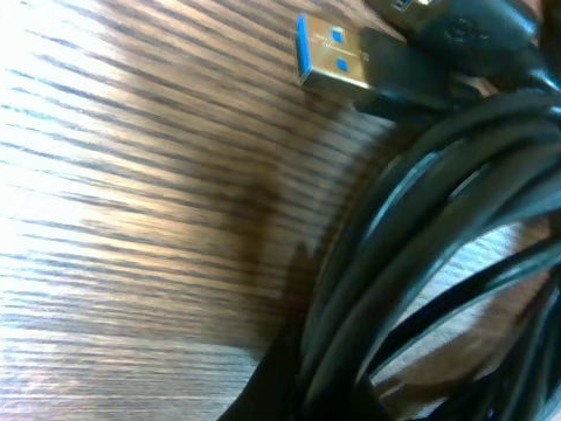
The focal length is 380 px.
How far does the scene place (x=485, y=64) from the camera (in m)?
0.072

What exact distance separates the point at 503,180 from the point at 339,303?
3.9 centimetres

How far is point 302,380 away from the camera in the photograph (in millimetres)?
72

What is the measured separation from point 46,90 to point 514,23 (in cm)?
7.9

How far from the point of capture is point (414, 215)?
0.070 metres

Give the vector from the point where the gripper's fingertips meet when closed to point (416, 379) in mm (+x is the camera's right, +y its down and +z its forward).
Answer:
(38, 23, 28)

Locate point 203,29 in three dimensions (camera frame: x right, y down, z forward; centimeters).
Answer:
(-1.3, -3.1, 6.5)

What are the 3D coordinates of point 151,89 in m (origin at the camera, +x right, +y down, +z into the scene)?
(-0.022, -0.021, 0.067)

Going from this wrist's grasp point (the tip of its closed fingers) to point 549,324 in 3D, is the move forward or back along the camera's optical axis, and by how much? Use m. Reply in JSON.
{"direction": "forward", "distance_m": 0.019}

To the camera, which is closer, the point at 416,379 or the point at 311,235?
the point at 311,235

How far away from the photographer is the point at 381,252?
0.072 metres

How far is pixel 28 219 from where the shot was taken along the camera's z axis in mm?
70

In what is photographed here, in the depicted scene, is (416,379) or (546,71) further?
(416,379)

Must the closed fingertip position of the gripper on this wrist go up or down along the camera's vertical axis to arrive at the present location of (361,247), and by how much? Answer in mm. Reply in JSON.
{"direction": "up", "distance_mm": 27}

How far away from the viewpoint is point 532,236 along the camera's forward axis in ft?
0.357

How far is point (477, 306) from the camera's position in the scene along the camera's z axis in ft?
0.385

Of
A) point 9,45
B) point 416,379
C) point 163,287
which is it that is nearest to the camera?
point 9,45

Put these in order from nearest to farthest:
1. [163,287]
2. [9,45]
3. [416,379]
1. [9,45]
2. [163,287]
3. [416,379]

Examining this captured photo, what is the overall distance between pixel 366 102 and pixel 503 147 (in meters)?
0.028

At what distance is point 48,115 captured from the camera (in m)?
0.064

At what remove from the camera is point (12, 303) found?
0.075 meters

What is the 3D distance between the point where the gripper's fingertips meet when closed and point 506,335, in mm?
83

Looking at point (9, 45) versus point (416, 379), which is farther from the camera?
point (416, 379)

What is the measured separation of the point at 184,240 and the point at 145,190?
1.3 cm

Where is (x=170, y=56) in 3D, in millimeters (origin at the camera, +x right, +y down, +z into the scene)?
(-18, -26, 66)

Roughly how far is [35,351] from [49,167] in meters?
0.039

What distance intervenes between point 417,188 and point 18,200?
71mm
